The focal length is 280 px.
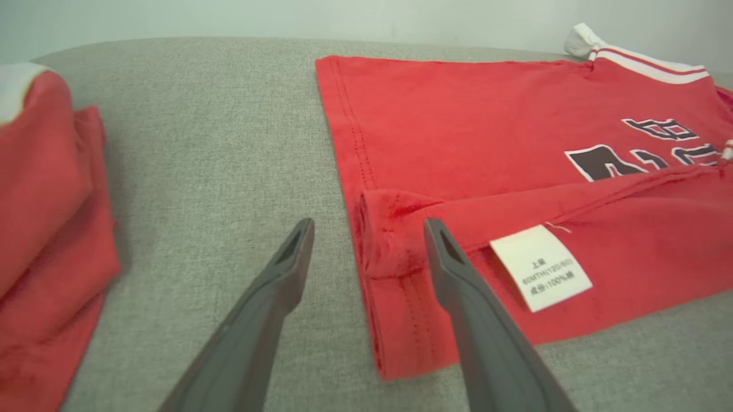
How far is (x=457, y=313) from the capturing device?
0.073 metres

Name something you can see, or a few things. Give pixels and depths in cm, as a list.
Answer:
- garment (515, 142): 17.3 cm

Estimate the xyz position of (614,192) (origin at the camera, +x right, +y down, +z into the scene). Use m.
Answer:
(0.123, -0.002, 0.132)

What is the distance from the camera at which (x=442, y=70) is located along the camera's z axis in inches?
8.41

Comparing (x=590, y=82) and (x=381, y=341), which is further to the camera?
(x=590, y=82)

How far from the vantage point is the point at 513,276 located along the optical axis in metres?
0.107

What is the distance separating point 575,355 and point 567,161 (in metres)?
0.109

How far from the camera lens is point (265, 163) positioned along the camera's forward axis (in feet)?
0.490

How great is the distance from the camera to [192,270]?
4.58 inches

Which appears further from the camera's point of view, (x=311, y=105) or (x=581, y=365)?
(x=311, y=105)

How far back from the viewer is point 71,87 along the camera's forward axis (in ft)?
0.610

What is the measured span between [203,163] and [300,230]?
88mm

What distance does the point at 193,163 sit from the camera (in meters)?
0.147

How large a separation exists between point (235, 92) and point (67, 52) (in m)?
0.189

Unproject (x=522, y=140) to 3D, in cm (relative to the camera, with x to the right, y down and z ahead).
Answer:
(10.1, -3.6, 17.4)

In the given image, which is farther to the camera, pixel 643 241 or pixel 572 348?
pixel 643 241

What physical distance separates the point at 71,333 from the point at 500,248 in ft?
0.555

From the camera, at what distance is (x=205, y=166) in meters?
0.146
